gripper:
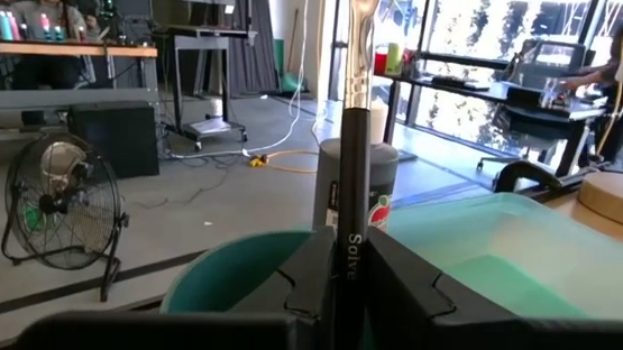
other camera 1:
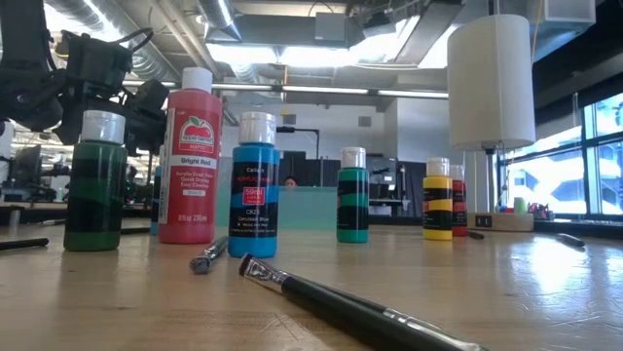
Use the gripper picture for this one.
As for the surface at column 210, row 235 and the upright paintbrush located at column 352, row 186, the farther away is the surface at column 210, row 235.
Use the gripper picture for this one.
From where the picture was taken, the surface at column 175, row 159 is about 2.8 meters away.
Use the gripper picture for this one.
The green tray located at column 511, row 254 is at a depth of 0.4 meters.
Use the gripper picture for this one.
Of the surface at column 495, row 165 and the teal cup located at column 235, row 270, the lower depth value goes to the teal cup located at column 235, row 270.
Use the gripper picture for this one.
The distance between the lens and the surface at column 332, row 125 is 4.1 meters.
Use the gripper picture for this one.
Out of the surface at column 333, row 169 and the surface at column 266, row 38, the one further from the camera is the surface at column 266, row 38.
